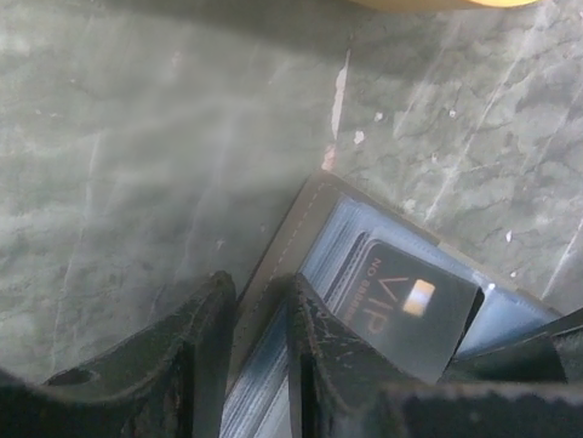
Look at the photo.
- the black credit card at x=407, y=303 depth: 7 in
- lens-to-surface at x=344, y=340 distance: 4 in
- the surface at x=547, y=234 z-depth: 8 in
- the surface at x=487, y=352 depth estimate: 7 in
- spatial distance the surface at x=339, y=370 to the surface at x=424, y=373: 4 in
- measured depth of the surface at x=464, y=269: 7 in
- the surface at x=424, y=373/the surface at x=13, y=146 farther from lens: The surface at x=424, y=373
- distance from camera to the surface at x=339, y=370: 3 in
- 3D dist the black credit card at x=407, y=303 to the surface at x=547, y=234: 3 in
